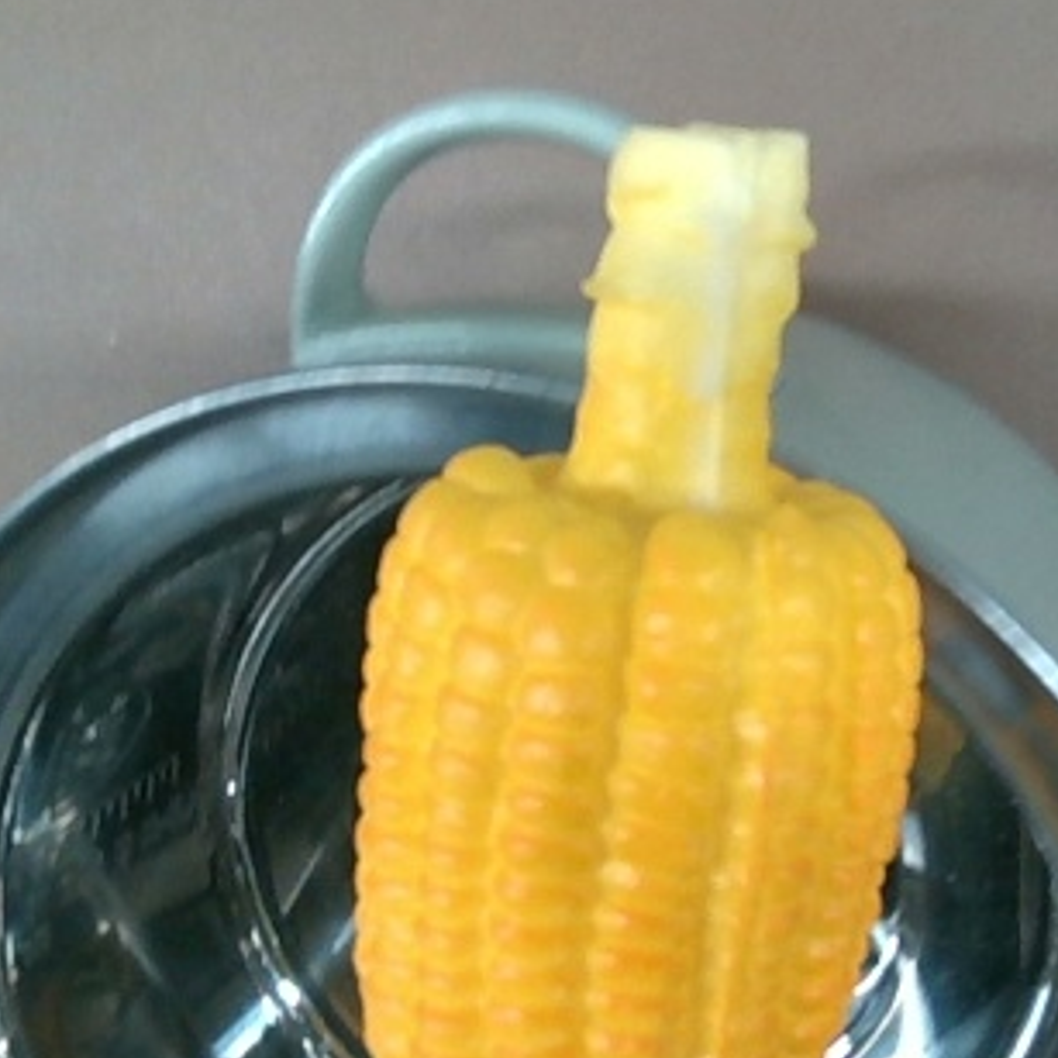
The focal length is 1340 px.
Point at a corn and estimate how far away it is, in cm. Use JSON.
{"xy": [642, 670], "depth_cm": 10.5}
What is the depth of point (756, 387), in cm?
11.5
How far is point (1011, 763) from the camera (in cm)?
17.7
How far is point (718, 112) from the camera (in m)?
0.292
